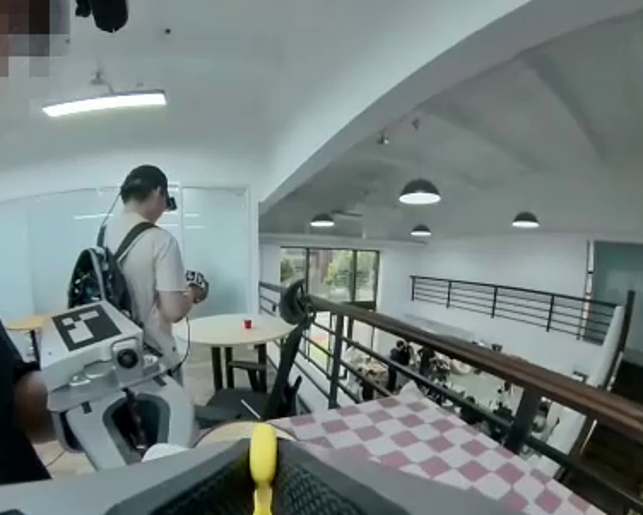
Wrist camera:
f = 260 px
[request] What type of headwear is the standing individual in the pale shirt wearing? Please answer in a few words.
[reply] A dark cap.
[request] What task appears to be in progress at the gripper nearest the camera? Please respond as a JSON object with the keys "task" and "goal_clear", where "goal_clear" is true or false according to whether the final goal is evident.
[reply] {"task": "handling a yellow object with the gripper", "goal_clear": false}
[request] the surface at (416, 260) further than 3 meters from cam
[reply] Yes.
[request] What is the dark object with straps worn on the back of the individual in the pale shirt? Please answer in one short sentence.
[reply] It is a backpack.
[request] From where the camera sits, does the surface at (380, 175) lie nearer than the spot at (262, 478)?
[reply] No.
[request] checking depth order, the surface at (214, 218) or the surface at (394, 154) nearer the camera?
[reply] The surface at (214, 218).
